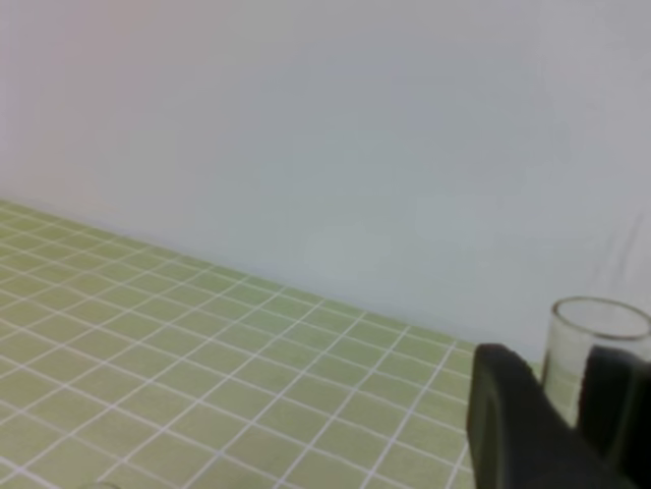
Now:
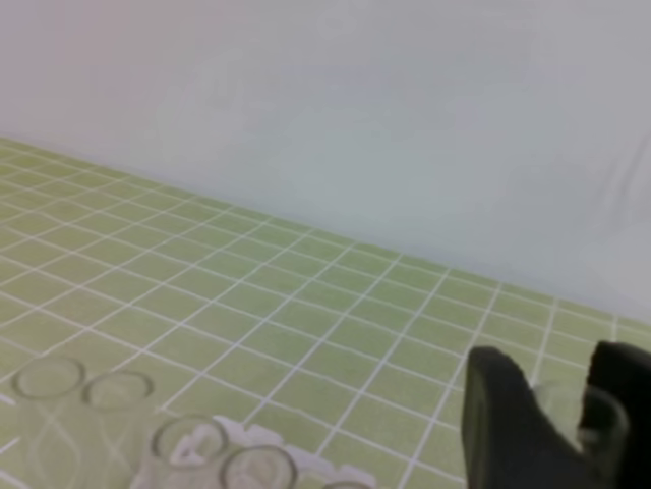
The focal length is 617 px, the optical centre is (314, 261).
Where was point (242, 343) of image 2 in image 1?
[257, 421]
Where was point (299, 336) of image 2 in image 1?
[312, 412]
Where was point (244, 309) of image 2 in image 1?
[259, 384]
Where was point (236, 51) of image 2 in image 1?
[252, 134]
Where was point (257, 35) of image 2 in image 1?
[273, 121]
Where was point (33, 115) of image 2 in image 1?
[59, 187]
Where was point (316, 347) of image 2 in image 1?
[328, 424]
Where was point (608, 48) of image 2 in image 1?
[601, 140]
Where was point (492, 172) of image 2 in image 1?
[495, 250]
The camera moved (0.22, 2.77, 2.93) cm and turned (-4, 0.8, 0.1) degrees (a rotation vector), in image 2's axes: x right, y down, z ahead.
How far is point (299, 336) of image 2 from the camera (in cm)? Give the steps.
Same point in image 1: (312, 412)
Lens distortion: small
With the camera's turn undone = (312, 412) rotated by (4, -0.8, -0.1) degrees = (304, 367)
Disparity in y = 367 - 336 = 31 px
Pixels from centre = 367 - 261 = 106 px
Depth = (focal length × move down - pixels from centre × move ahead) / disparity = (617 × 2.77 - 106 × 2.93) / 31 = (1709.09 - 310.58) / 31 = 1398.51 / 31 = 45.1 cm
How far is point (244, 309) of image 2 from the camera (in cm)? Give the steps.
Same point in image 1: (259, 384)
Lens distortion: small
With the camera's turn undone = (259, 384) rotated by (4, -0.8, -0.1) degrees = (251, 340)
Disparity in y = 340 - 309 = 31 px
Pixels from centre = 340 - 261 = 79 px
Depth = (focal length × move down - pixels from centre × move ahead) / disparity = (617 × 2.77 - 79 × 2.93) / 31 = (1709.09 - 231.47) / 31 = 1477.62 / 31 = 47.7 cm
